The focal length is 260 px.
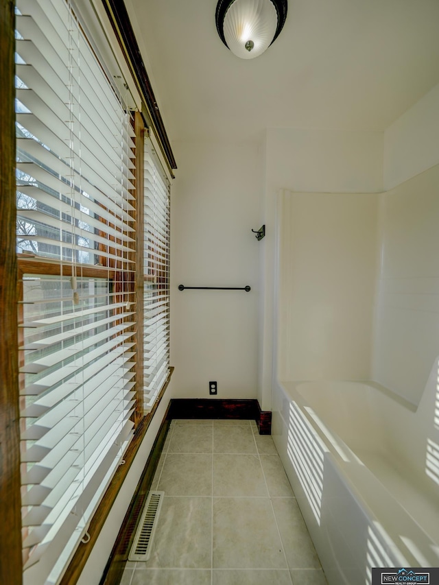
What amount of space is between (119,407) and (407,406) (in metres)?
1.65

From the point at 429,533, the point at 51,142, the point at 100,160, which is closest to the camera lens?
the point at 51,142

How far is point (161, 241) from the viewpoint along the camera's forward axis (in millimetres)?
1874

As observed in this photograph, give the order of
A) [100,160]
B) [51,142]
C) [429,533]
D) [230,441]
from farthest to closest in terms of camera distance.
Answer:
[230,441] > [429,533] > [100,160] > [51,142]

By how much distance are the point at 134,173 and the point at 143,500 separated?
1.65m

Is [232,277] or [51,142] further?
[232,277]

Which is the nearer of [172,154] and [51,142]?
[51,142]

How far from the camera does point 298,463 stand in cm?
144

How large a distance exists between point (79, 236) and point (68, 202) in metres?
0.10

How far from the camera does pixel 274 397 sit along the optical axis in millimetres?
2012

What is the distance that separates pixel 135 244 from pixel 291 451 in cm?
147

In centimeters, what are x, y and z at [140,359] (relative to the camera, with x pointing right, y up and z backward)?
(-38, -32, -128)

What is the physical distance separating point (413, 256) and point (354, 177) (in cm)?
79

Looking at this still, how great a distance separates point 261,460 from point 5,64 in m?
2.12

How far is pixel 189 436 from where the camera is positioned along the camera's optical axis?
203 cm

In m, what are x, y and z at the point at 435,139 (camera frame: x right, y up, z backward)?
(1.29, 0.91, -1.57)

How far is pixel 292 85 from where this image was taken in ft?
5.24

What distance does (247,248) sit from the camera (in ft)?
7.57

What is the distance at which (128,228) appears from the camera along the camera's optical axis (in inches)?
44.1

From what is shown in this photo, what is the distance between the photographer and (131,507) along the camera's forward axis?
1174 mm

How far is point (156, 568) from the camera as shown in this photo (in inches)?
43.1

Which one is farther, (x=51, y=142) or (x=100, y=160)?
(x=100, y=160)

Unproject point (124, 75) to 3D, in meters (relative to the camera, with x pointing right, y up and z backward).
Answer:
(-0.36, 0.81, -0.99)
